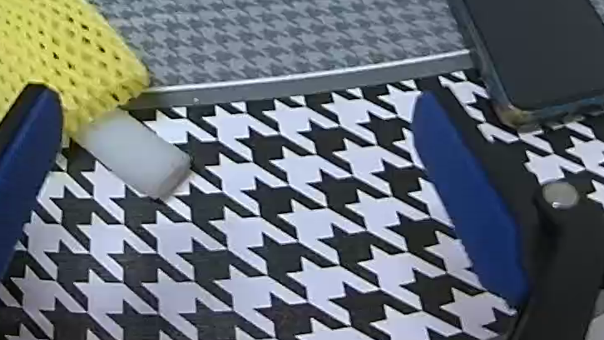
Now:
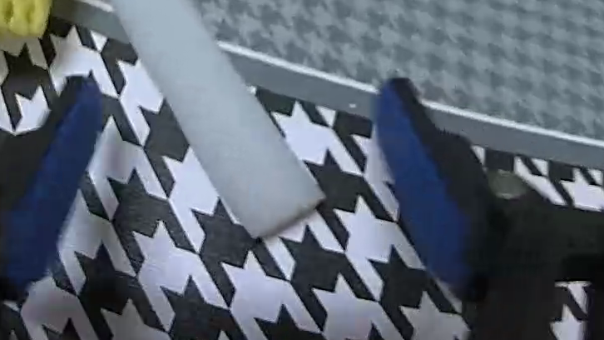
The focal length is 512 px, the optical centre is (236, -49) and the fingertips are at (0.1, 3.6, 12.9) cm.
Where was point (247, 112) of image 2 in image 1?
[127, 126]
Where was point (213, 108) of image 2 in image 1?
[101, 128]
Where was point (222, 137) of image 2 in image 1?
[115, 147]
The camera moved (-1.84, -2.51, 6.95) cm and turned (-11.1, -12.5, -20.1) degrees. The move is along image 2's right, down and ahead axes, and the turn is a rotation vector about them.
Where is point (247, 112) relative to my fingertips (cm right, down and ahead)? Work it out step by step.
In image 1: (127, 126)
Lens distortion: small
Corrected for the turn = (127, 126) rotated by (11.1, 12.5, 20.1) degrees = (208, -7)
Shift in y = -7 - 112 = -119 px
Pixels from centre = -7 - (-49) = 42 px
Depth = (focal length * move down - pixels from centre * move ahead) / shift = (512 * (-2.51) - 42 * 6.95) / (-119) = (-1285.12 - 291.9) / (-119) = -1577.02 / (-119) = 13.3 cm
Right of the camera = (x - centre x) * depth / focal length = (247 - 236) * 13.3 / 512 = 0.3 cm
Down from the camera = (y - centre y) * depth / focal length = (112 - (-49)) * 13.3 / 512 = 4.2 cm
Offset = (right, down, depth) - fingertips = (0.3, 4.2, 13.3) - (0.1, 3.6, 12.9) = (0.2, 0.6, 0.4) cm
If I closed now, would that point be between the fingertips? yes
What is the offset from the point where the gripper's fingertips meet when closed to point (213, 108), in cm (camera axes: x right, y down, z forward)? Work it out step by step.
In image 1: (101, 128)
Lens distortion: noticeable, but triangulation still works here
Corrected for the turn = (101, 128) rotated by (11.1, 12.5, 20.1) degrees = (185, -14)
Shift in y = -14 - 108 = -122 px
Pixels from centre = -14 - (-49) = 35 px
Depth = (focal length * move down - pixels from centre * move ahead) / shift = (512 * (-2.51) - 35 * 6.95) / (-122) = (-1285.12 - 243.25) / (-122) = -1528.37 / (-122) = 12.5 cm
Right of the camera ~ -0.6 cm
Down from the camera ~ 4.0 cm
Offset = (right, down, depth) - fingertips = (-0.6, 4.0, 12.5) - (0.1, 3.6, 12.9) = (-0.7, 0.4, -0.4) cm
If I closed now, would that point be between the fingertips? yes
